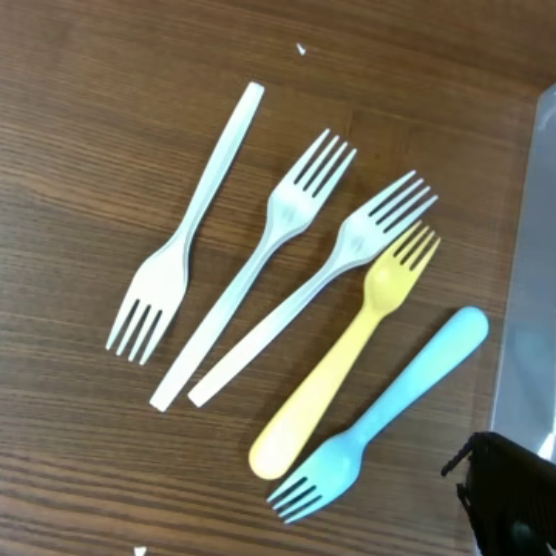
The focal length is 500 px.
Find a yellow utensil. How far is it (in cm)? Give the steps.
Position in the image: (402, 263)
Endpoints: (259, 476), (426, 226)
Span in pixels = sqrt((426 - 259)^2 + (476 - 226)^2) = 301 px
Actual span ≈ 16.6 cm
Distance from the camera = focal length * actual span / span in pixels = 500 * 16.6 / 301 = 27.6 cm
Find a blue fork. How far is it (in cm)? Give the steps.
Position in the image: (326, 473)
Endpoints: (282, 518), (484, 316)
Span in pixels = sqrt((484 - 282)^2 + (518 - 316)^2) = 286 px
Actual span ≈ 15.5 cm
Distance from the camera = focal length * actual span / span in pixels = 500 * 15.5 / 286 = 27.1 cm
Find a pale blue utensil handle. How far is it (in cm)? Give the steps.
Position in the image: (464, 332)
Endpoints: (362, 441), (482, 313)
Span in pixels = sqrt((482 - 362)^2 + (441 - 313)^2) = 175 px
Actual span ≈ 9.9 cm
Distance from the camera = focal length * actual span / span in pixels = 500 * 9.9 / 175 = 28.3 cm
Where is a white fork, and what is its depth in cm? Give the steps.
Position in the image: (301, 192)
Endpoints: (159, 409), (337, 137)
Span in pixels = sqrt((337 - 159)^2 + (409 - 137)^2) = 325 px
Actual span ≈ 17.9 cm
Distance from the camera = focal length * actual span / span in pixels = 500 * 17.9 / 325 = 27.5 cm
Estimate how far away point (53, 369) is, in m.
0.243
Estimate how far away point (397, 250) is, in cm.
28.1
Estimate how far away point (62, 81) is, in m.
0.264
